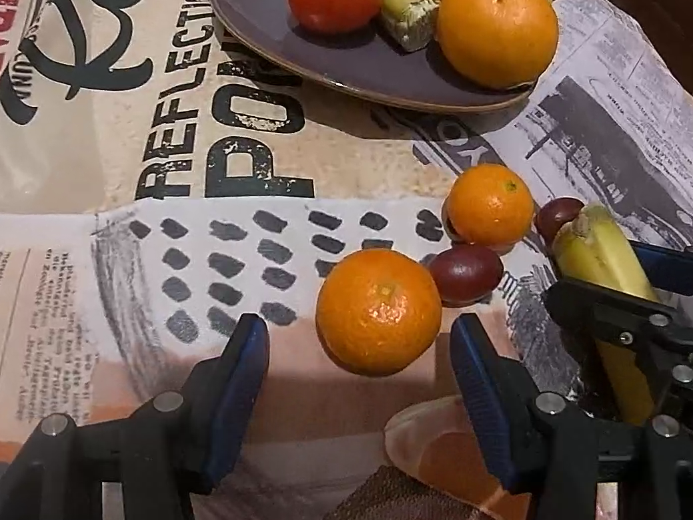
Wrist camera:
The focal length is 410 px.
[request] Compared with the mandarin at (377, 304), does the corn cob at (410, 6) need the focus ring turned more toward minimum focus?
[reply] no
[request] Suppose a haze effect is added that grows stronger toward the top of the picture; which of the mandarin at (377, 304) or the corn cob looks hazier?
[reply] the corn cob
